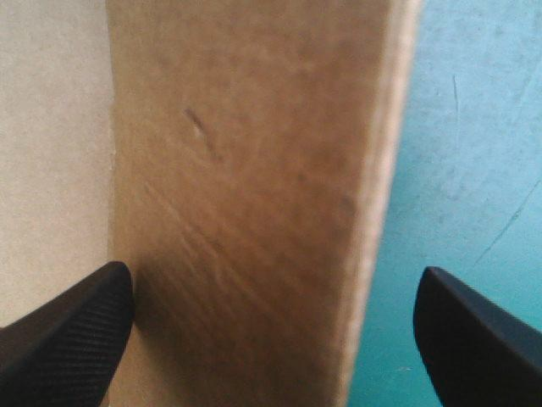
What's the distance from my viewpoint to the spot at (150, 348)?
About 0.13 metres.
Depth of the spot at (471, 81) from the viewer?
About 0.15 metres.
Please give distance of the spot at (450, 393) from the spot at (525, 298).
About 0.09 metres.
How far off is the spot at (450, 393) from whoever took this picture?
About 0.10 metres.
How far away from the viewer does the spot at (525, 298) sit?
About 0.17 metres.
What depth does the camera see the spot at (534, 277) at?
About 0.17 metres.
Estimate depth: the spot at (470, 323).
About 0.09 metres.
